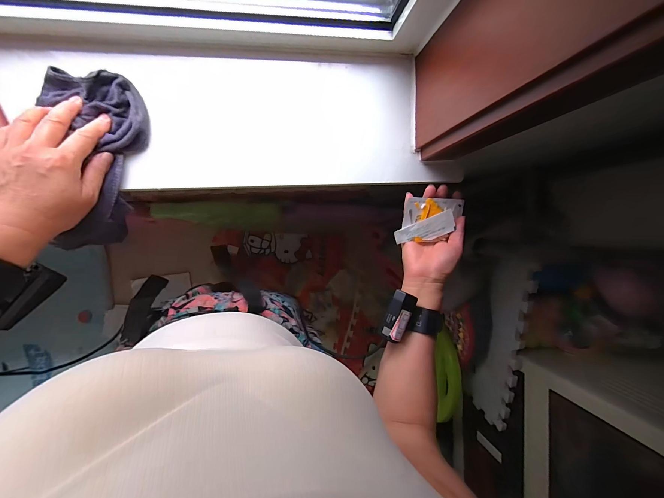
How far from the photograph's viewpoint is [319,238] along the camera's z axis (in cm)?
139.3

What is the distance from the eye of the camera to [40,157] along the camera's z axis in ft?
0.98

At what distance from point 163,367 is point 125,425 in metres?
0.04

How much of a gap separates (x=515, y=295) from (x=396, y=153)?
59.2 centimetres

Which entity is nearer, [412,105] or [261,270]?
[412,105]

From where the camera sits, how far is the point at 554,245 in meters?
0.62

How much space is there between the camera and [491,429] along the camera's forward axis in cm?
96.3

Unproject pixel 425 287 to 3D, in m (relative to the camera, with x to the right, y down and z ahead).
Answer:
(0.136, 0.056, 0.417)

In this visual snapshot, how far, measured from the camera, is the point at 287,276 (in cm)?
133.0

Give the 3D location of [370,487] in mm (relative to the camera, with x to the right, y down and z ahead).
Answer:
(23, 141, 171)

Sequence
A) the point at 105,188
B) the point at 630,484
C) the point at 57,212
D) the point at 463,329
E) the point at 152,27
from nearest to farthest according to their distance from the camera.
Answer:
1. the point at 57,212
2. the point at 105,188
3. the point at 152,27
4. the point at 630,484
5. the point at 463,329

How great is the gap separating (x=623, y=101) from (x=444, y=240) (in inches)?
14.96

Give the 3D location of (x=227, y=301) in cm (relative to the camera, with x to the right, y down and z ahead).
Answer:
(-14.8, 7.4, 41.0)

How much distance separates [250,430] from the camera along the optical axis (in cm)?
16.8

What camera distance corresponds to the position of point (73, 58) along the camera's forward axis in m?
0.45

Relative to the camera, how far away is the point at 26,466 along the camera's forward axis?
4.93 inches

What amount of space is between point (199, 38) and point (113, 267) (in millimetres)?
1155

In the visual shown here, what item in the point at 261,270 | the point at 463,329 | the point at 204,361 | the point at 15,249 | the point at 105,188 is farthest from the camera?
the point at 261,270

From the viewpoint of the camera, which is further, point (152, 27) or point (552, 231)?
point (552, 231)

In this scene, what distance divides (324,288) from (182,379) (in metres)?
1.22

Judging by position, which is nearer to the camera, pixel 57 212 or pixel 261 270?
pixel 57 212

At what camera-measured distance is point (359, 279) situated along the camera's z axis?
145.3 cm

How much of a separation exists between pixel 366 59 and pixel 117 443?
51.5 cm
